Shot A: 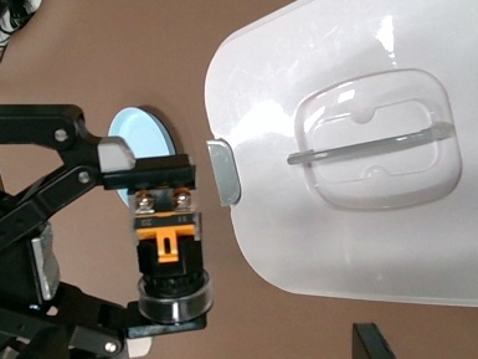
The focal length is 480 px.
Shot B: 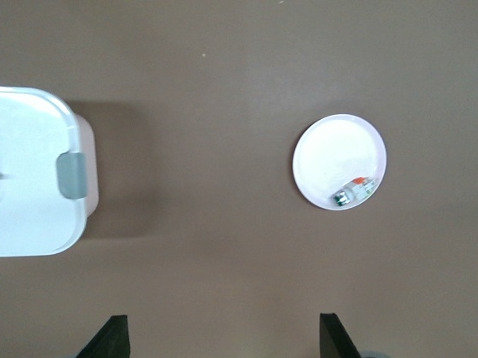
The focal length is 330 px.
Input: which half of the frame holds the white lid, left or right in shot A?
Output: Right.
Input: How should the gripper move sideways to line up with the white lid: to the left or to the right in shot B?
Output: Left.
